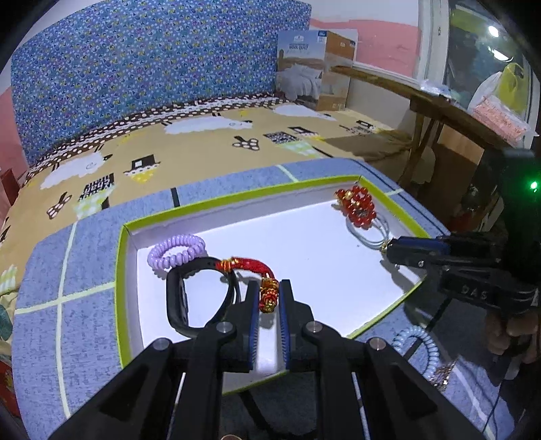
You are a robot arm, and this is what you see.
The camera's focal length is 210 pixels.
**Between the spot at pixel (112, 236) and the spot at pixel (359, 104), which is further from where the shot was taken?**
spot at pixel (359, 104)

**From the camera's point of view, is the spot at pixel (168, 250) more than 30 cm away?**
No.

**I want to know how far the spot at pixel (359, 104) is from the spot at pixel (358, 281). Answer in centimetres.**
133.8

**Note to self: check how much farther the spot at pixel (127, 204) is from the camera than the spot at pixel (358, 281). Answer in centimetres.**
5.5

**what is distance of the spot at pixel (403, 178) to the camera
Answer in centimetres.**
65.3

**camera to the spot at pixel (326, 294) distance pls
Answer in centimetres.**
15.7

